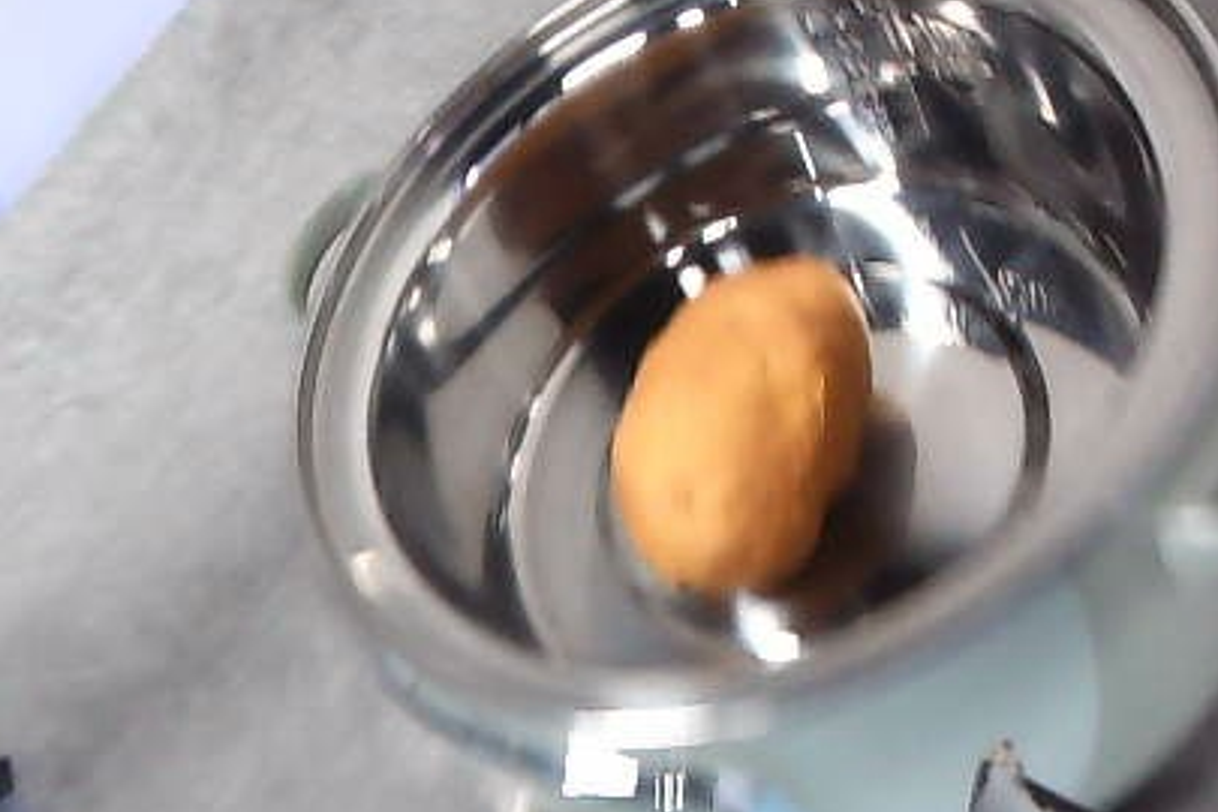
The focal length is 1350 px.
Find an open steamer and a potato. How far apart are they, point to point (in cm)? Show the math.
Open steamer: pixel (966, 690), depth ≈ 27.2 cm
Potato: pixel (741, 428), depth ≈ 34.0 cm
Offset across the image ≈ 6.6 cm
Depth offset = 34.0 - 27.2 = 6.8 cm
Distance = √(offset across the image² + depth offset²) = √(6.6² + 6.8²) = 9.5 cm
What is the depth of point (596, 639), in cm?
39.8
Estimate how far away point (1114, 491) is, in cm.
25.3
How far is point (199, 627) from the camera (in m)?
0.541
